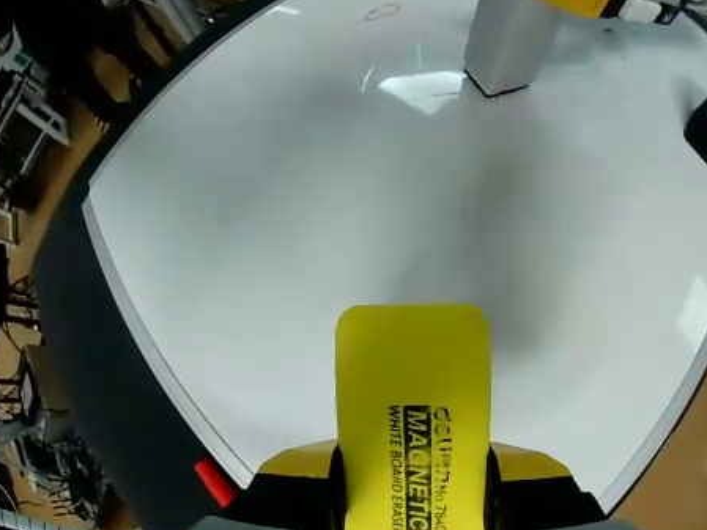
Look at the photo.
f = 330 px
closer: the eraser near (410, 447) or point (476, 66): the eraser near (410, 447)
closer: point (443, 371) or point (517, 436): point (443, 371)
closer: point (595, 277) or point (172, 412): point (595, 277)
